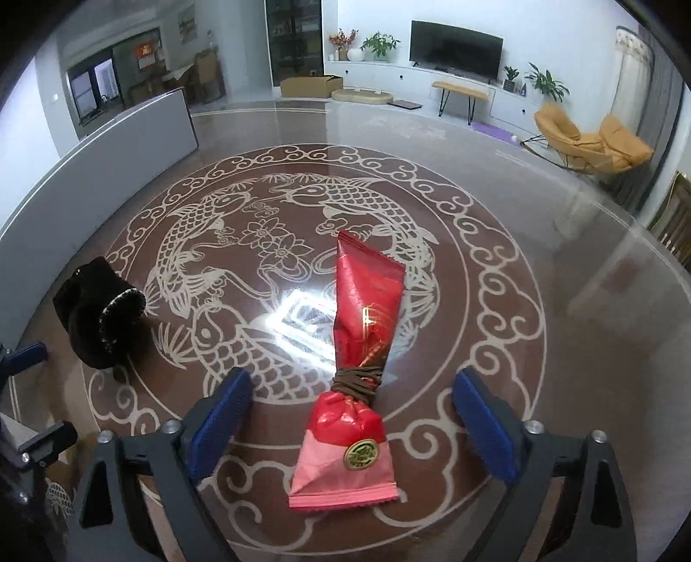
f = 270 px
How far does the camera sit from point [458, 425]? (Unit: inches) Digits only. 3.7
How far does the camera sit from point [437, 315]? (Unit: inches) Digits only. 4.9
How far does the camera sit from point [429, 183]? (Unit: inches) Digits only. 8.0
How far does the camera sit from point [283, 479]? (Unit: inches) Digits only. 3.2
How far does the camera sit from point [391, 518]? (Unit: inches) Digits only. 2.8
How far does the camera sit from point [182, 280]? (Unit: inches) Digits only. 5.3
